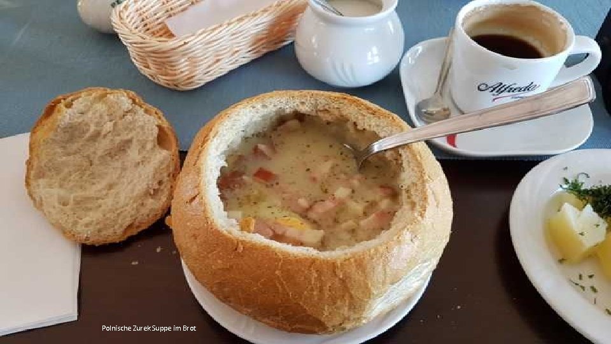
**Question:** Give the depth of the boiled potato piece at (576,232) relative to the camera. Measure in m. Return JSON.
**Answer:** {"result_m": 0.529}

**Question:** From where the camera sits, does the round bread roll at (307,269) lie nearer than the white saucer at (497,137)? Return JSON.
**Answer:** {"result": true}

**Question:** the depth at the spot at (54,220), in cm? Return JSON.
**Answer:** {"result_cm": 54.9}

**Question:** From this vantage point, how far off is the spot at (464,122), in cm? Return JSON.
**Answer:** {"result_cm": 52.8}

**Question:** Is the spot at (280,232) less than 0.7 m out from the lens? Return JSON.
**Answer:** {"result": true}

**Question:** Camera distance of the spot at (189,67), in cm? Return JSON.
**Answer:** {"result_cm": 62.9}

